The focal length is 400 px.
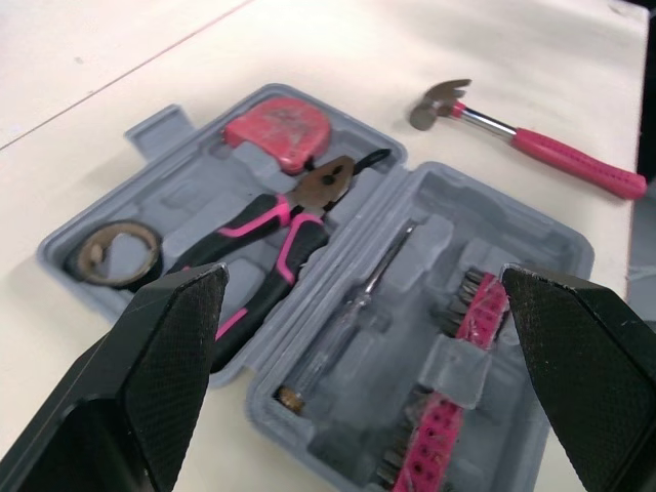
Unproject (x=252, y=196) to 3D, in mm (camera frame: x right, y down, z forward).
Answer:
(-51, -30, 248)

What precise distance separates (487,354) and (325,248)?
3.98 inches

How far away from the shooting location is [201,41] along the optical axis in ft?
1.182

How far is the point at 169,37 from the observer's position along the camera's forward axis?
0.358 metres

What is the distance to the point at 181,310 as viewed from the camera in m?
0.075

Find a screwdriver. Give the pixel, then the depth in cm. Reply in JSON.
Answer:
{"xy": [354, 306], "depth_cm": 21.3}

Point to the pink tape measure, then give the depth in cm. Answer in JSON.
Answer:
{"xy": [278, 123], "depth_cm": 27.4}

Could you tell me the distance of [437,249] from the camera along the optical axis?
0.787ft

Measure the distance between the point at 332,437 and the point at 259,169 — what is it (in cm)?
16.1

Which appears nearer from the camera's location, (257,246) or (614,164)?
(257,246)

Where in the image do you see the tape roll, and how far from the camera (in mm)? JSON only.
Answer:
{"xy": [116, 250], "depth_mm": 212}

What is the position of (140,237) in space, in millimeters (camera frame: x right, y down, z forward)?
(-106, -4, 218)

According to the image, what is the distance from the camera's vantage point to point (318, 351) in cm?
19.6

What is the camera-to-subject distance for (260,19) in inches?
15.64

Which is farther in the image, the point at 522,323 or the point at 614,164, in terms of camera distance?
the point at 614,164

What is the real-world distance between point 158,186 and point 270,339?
0.397 ft

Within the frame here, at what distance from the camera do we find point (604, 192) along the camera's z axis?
12.61 inches

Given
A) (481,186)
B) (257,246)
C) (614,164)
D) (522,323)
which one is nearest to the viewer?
(522,323)

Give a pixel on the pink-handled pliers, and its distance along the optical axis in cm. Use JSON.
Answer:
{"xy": [274, 227], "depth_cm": 23.4}

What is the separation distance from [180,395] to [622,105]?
1.584ft

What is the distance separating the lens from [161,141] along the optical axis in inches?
9.68
